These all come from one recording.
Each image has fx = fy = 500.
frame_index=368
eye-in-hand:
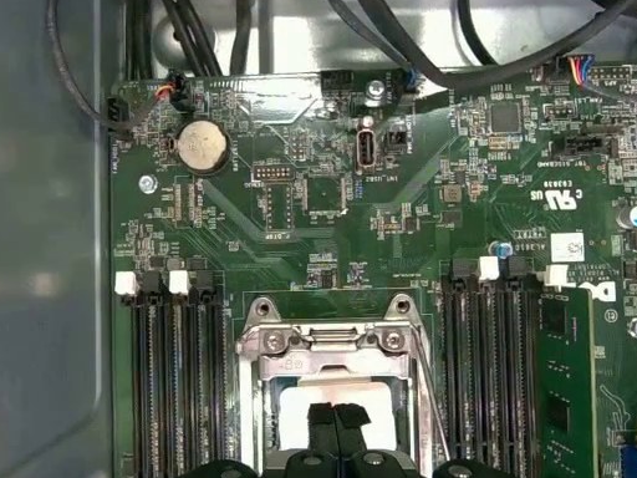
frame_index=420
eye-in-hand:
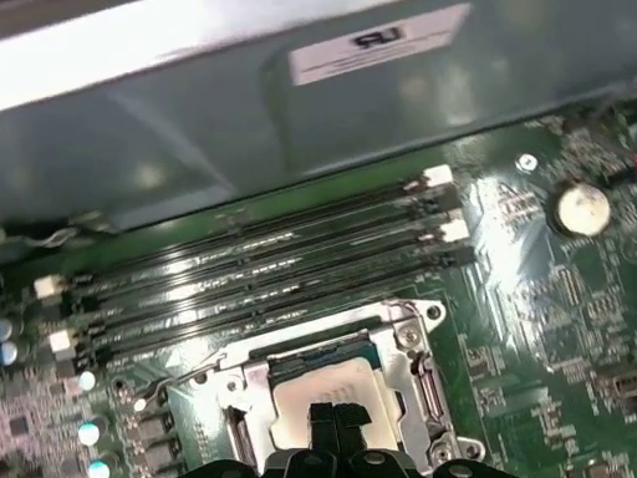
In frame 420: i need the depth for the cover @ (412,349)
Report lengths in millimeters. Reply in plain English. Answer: Approximately 187 millimetres.
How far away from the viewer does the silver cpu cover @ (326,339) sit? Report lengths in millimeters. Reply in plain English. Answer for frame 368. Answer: About 192 millimetres from the camera.
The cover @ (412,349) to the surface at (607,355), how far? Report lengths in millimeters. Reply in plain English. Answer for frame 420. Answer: Somewhere around 78 millimetres.
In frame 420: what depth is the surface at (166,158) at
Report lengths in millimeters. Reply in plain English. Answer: The camera is 120 millimetres from the surface at (166,158).
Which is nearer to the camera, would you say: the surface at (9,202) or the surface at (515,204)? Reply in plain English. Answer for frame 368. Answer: The surface at (9,202), by the look of it.
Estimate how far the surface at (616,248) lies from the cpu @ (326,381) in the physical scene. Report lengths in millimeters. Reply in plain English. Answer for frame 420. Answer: Around 125 millimetres, point to point.
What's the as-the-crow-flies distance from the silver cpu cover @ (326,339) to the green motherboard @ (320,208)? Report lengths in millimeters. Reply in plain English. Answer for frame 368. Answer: Estimated: 52 millimetres.
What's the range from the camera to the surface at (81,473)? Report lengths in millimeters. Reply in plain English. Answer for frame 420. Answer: Depth: 189 millimetres.
